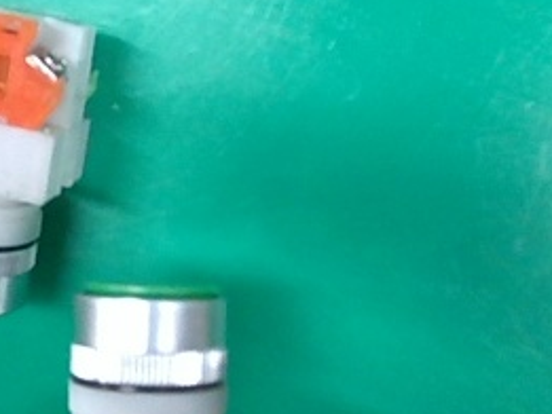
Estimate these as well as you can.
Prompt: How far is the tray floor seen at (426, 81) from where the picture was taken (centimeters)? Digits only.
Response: 17.5

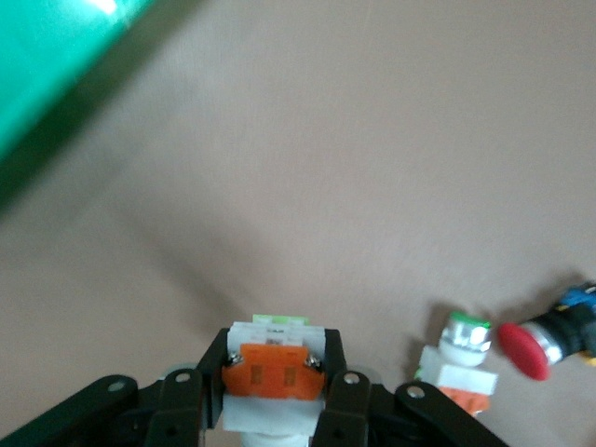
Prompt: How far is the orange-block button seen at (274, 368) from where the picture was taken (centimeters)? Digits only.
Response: 12.6

